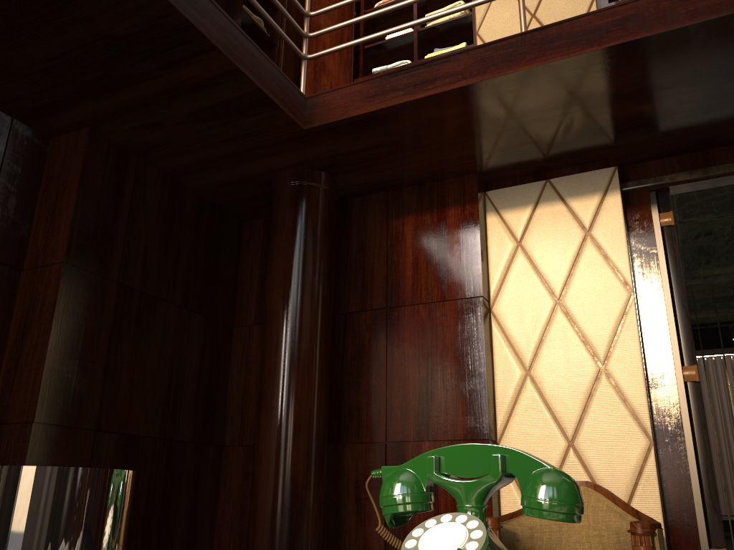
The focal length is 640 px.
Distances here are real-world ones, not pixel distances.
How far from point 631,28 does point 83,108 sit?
2069mm

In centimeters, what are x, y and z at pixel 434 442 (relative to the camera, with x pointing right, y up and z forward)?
(28, -70, 266)

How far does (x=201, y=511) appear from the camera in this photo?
295 cm

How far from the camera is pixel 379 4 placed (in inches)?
156

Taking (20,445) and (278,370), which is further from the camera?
(278,370)

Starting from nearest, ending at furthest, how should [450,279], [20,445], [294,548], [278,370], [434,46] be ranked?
1. [20,445]
2. [294,548]
3. [278,370]
4. [450,279]
5. [434,46]

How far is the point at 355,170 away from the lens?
118 inches

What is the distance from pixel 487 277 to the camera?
2.89 metres

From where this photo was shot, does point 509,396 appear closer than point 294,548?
No

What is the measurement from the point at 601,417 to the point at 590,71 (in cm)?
131

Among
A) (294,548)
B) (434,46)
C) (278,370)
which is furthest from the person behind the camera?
(434,46)

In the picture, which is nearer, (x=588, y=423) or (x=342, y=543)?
(x=588, y=423)

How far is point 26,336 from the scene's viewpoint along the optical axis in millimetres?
2416

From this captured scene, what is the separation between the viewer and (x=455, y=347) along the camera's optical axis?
2.75 metres

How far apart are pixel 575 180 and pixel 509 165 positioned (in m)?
0.30

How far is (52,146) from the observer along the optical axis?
274cm

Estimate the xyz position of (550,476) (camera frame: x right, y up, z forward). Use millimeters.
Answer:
(149, -163, 515)

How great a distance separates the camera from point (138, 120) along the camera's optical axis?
2618mm

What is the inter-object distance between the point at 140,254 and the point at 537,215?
5.86ft

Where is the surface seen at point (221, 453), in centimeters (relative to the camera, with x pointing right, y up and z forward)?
(-72, -88, 312)

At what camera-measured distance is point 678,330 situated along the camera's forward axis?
263 centimetres

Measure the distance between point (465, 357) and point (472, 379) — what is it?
10 centimetres

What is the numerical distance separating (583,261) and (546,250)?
17cm
